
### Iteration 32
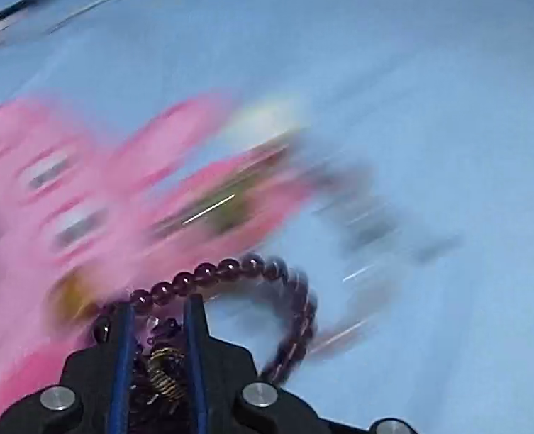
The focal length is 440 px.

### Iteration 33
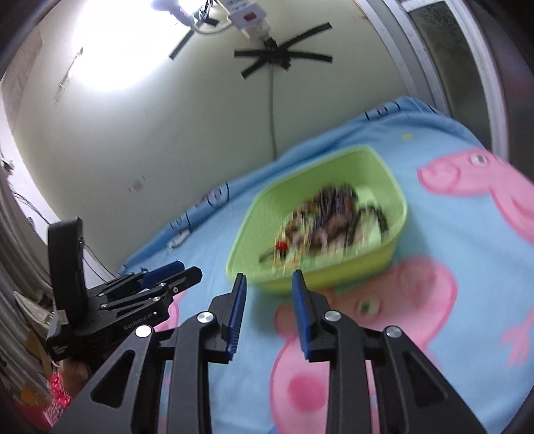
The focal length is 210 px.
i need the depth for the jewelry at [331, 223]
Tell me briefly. Roughly 205mm.
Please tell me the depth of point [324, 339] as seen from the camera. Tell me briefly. Point [324, 339] sits about 67mm away.
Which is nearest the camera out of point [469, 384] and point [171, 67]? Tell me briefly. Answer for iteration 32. Point [469, 384] is closer to the camera.
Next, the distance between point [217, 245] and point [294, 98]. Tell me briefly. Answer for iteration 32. 73mm
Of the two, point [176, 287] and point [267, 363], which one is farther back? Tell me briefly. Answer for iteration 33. Point [176, 287] is more distant.
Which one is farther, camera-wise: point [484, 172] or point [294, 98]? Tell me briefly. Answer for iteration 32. Point [294, 98] is the farther one.
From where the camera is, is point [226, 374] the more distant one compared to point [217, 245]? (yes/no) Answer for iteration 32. No.
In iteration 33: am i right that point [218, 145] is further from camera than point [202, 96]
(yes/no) Yes.
